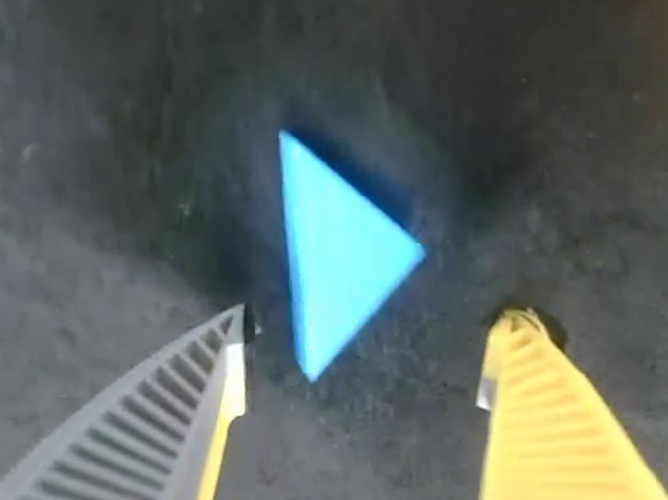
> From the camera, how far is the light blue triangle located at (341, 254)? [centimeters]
12.5 cm
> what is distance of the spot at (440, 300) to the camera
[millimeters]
142 mm
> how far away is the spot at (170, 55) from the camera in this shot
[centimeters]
10.5 cm
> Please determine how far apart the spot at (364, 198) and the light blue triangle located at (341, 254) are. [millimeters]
11 mm
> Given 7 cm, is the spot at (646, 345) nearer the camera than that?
no
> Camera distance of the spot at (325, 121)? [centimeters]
11.6 cm
